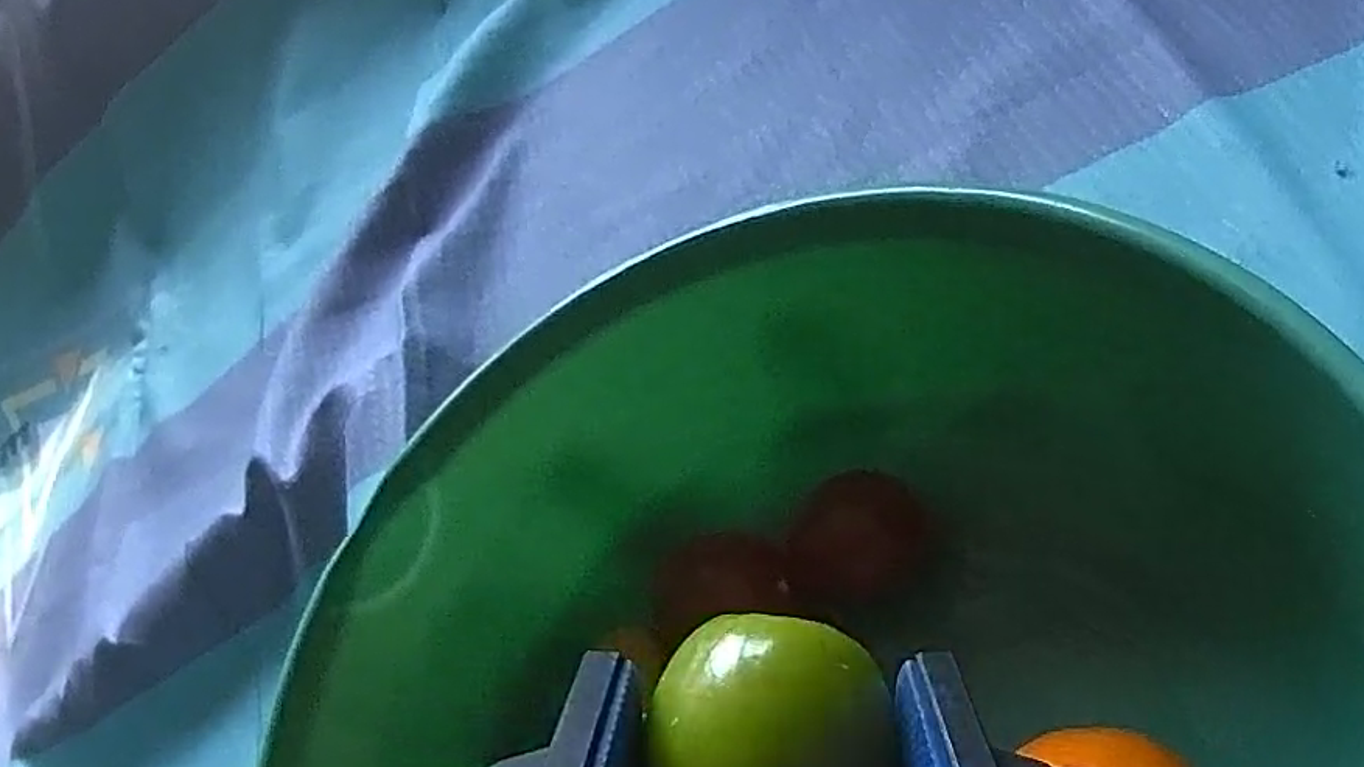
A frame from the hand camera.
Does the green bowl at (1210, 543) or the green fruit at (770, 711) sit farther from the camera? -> the green bowl
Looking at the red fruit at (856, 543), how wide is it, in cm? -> 3.0 cm
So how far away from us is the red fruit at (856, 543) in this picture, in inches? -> 7.4 in
